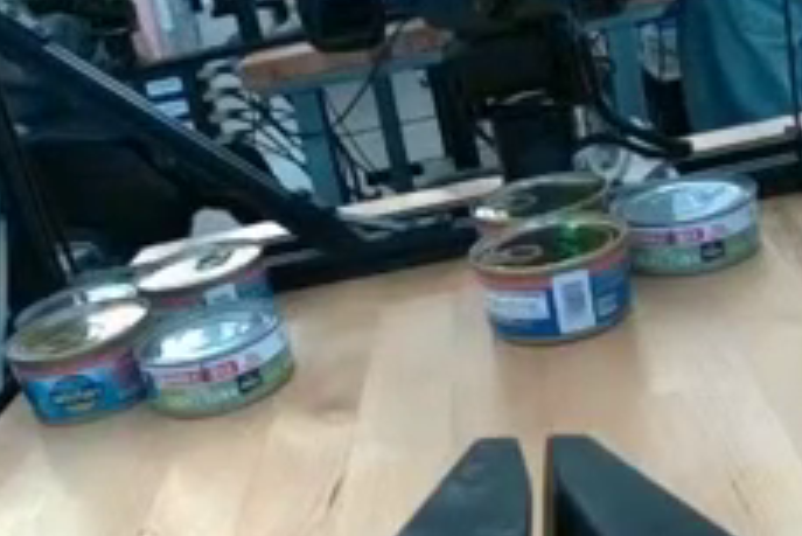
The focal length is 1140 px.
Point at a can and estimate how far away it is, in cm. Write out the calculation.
Pixel: (548, 264)
Edges: (487, 298), (630, 262)
Size in the image = sqrt((630 - 487)^2 + (298 - 262)^2) = 147 px
True size: about 7.2 cm
Depth = focal length * true size / size in the image = 1140 * 7.2 / 147 = 55.8 cm
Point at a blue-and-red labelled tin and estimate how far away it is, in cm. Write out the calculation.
Pixel: (75, 362)
Edges: (18, 383), (137, 343)
Size in the image = sqrt((137 - 18)^2 + (383 - 343)^2) = 126 px
True size: about 6.8 cm
Depth = focal length * true size / size in the image = 1140 * 6.8 / 126 = 61.5 cm
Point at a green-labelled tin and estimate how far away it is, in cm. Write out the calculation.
Pixel: (688, 218)
Edges: (684, 181), (692, 272)
Size in the image = sqrt((692 - 684)^2 + (272 - 181)^2) = 91 px
True size: about 5.0 cm
Depth = focal length * true size / size in the image = 1140 * 5.0 / 91 = 62.6 cm
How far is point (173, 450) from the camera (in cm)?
55.0
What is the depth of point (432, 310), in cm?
64.0
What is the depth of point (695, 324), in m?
0.549
